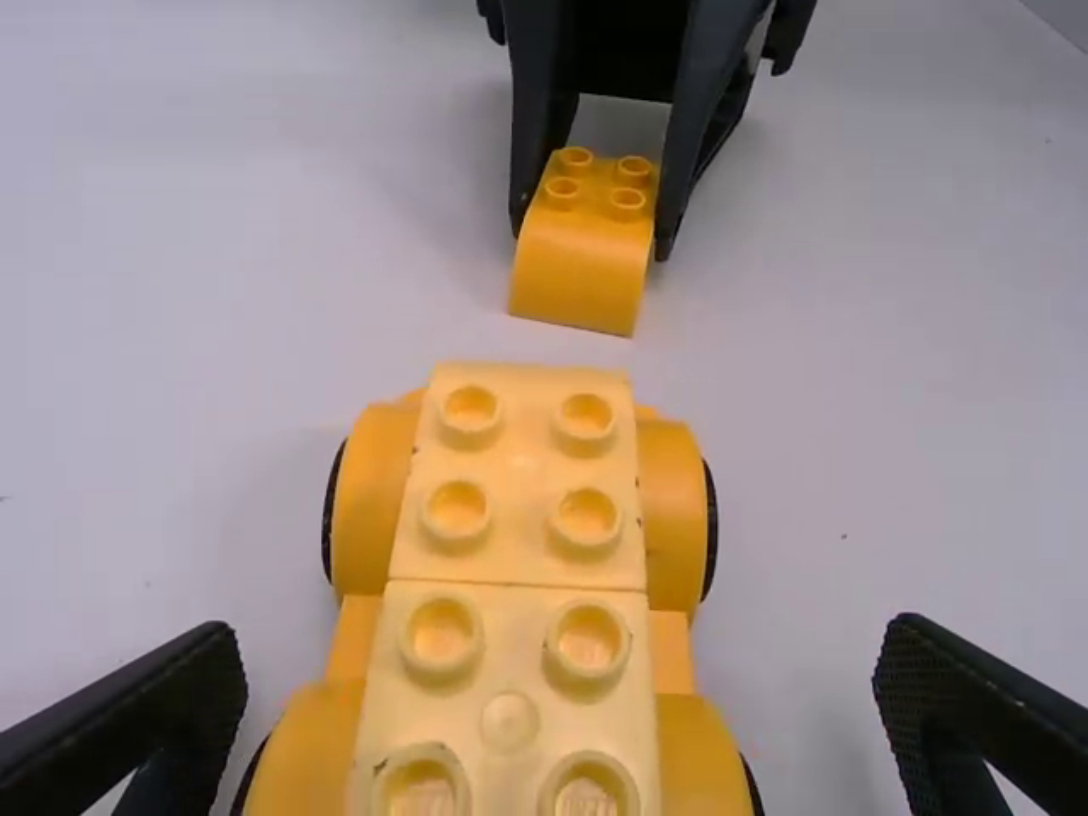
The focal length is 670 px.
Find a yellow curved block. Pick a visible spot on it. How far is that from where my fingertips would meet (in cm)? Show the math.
Where the fingertips would meet: pixel (561, 655), depth ~ 9.5 cm
Yellow curved block: pixel (587, 228), depth ~ 16.3 cm
Ahead = object depth - fingertip depth = 16.3 - 9.5 = 6.8 cm
Right of the fingertips ~ 0.7 cm
Down from the fingertips ~ -8.0 cm
Distance = sqrt(ahead**2 + right**2 + down**2) = sqrt(6.8**2 + 0.7**2 + (-8.0)**2) = 10.5 cm
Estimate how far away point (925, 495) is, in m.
0.14
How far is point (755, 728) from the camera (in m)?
0.11
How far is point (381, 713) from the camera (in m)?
0.07
